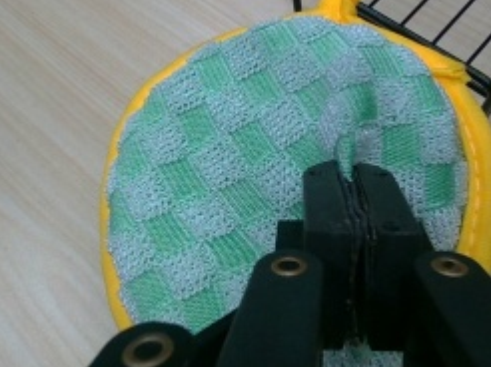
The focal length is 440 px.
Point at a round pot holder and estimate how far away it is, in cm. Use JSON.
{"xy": [312, 88], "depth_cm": 12.9}
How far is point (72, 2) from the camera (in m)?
0.26
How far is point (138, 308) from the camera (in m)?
0.12
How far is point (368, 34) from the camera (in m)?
0.14
